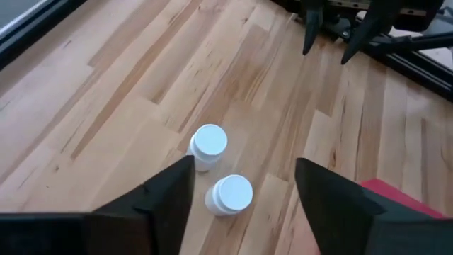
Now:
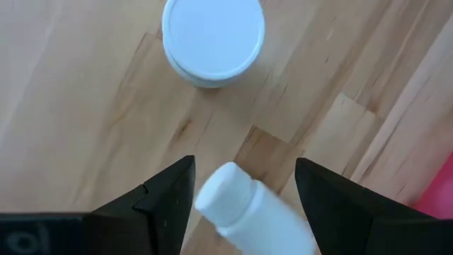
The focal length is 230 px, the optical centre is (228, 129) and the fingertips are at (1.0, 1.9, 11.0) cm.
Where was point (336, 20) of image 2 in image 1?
[264, 142]
